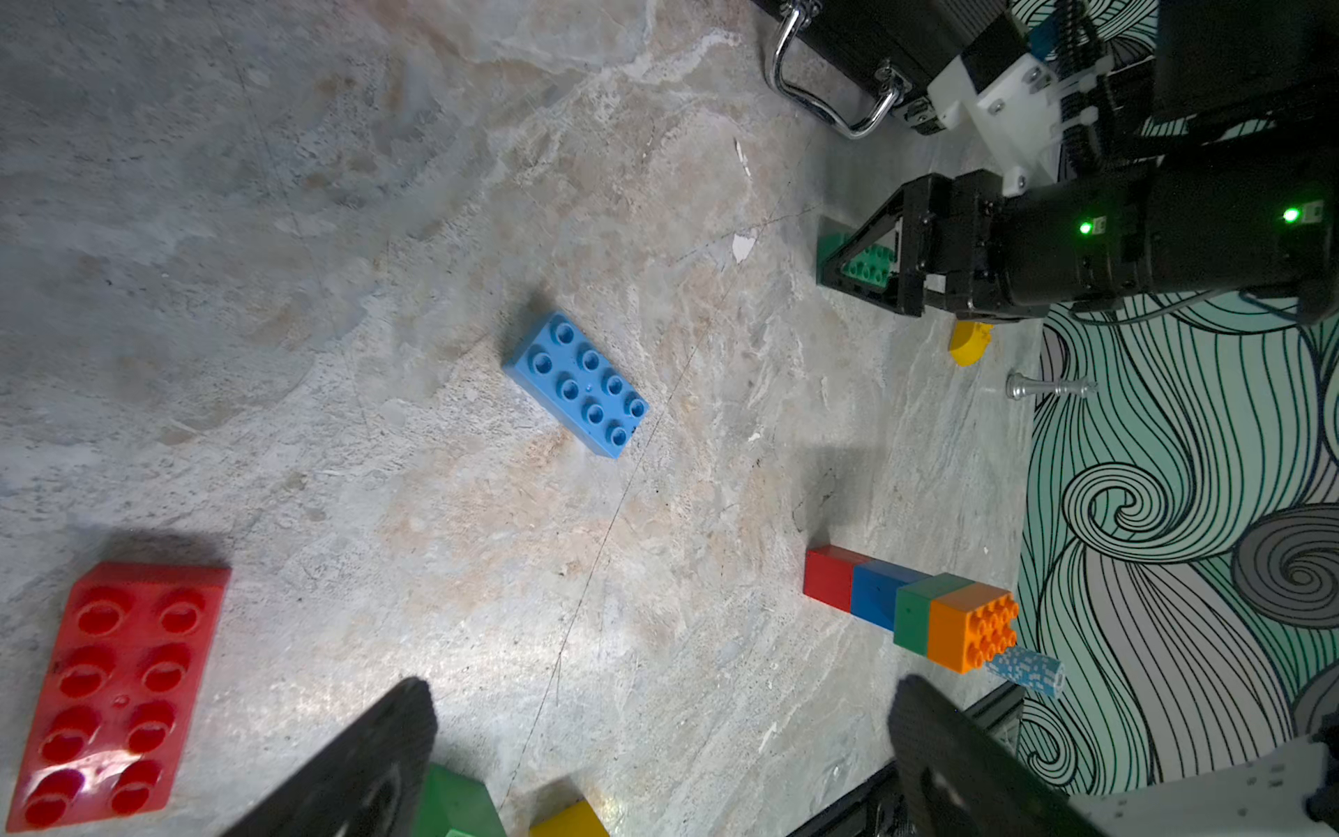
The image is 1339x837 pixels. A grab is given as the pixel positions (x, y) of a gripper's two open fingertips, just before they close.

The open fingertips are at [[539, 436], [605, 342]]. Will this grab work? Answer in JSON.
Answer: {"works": true}

